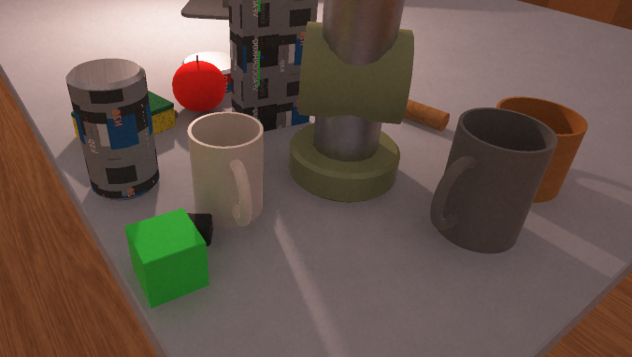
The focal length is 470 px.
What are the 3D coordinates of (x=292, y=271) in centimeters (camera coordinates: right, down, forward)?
(-2.0, 7.7, 38.9)

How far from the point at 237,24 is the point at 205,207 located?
20.8cm

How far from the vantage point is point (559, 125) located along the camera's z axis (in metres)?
0.514

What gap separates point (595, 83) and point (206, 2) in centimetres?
76.8

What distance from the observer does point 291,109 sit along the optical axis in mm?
579

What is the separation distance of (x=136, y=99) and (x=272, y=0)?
0.185 m

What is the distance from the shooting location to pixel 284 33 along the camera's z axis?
517 millimetres

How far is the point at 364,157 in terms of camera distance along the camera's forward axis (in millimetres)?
472

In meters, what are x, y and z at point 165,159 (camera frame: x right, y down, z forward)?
(-0.168, -0.021, 0.511)

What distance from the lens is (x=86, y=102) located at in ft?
1.257

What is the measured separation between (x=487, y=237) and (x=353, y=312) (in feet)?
0.465

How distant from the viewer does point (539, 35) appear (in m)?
0.985

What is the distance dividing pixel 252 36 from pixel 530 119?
0.944 feet

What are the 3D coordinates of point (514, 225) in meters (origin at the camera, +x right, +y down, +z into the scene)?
(0.170, 0.041, 0.412)

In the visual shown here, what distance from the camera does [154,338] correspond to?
335 millimetres

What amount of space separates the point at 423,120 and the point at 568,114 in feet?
0.543

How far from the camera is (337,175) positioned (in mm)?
452

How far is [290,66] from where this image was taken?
545 millimetres
